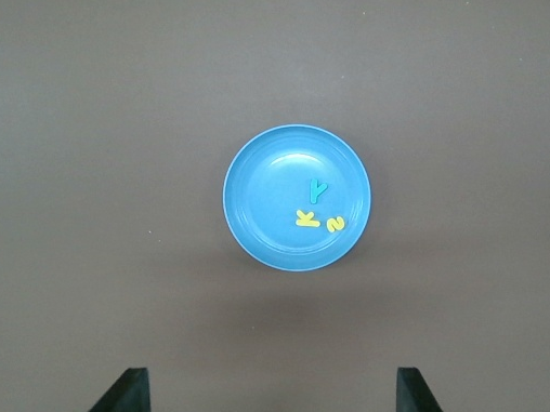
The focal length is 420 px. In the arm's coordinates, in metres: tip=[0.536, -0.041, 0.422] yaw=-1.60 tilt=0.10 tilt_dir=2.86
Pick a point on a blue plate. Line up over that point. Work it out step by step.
Blue plate: pixel (271, 203)
Where the gripper would land: (301, 208)
Error right in the image ≈ -0.041 m
Error up in the image ≈ 0.007 m
Image right, in the arm's axes = (cos(yaw), sin(yaw)) = (cos(-1.60), sin(-1.60)) = (-0.029, -1.000)
Image up, in the arm's axes = (-sin(yaw), cos(yaw)) = (1.000, -0.029)
Move = error right × image right + error up × image up = -0.041 × (-0.029, -1.000) + 0.007 × (1.000, -0.029) = (0.008, 0.041) m
New position = tip + move = (0.536, -0.041) + (0.008, 0.041) = (0.544, 0.000) m
Distance to move = √(0.008² + 0.041²) = 0.042 m
Lined up already (within 0.02 m)? 0.042 ≥ 0.02, so no
